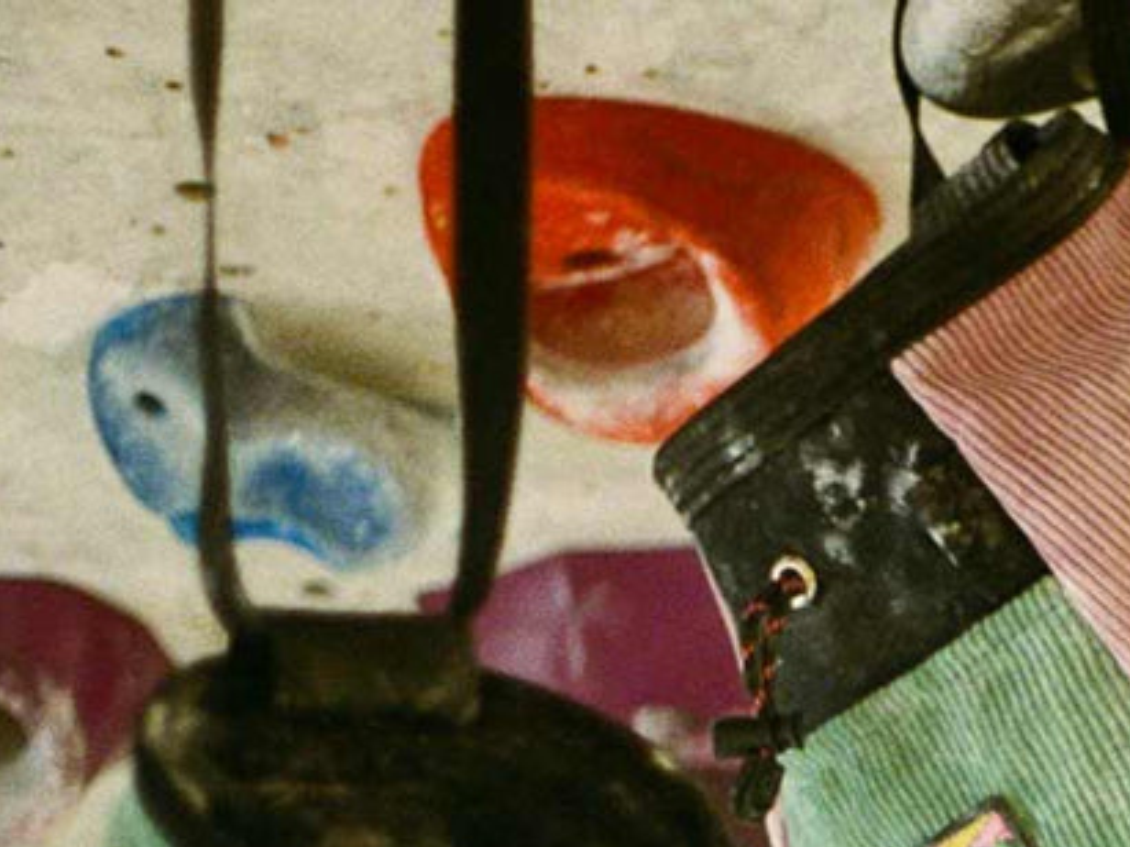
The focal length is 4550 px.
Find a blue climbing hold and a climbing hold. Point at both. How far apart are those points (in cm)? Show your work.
Blue climbing hold: pixel (273, 441), depth: about 129.8 cm
Climbing hold: pixel (663, 254), depth: about 123.9 cm
Gap in the image plane: about 12.6 cm
Depth gap = 129.8 - 123.9 = 5.9 cm
Total distance = sqrt(gap in the image plane^2 + depth gap^2) = sqrt(12.6^2 + 5.9^2) = 13.9 cm
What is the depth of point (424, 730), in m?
1.08
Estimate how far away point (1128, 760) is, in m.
1.02
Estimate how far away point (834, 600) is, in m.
1.05
